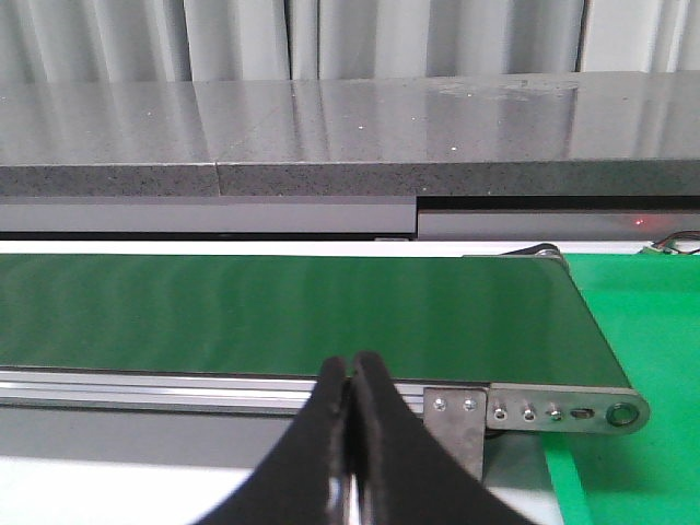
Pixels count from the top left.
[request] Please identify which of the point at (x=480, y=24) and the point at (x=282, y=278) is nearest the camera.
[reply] The point at (x=282, y=278)
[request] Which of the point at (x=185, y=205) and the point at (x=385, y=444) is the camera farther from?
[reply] The point at (x=185, y=205)
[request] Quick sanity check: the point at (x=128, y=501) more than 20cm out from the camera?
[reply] Yep
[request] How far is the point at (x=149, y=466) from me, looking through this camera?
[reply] 35.4cm
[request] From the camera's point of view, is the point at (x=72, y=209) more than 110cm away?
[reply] Nope
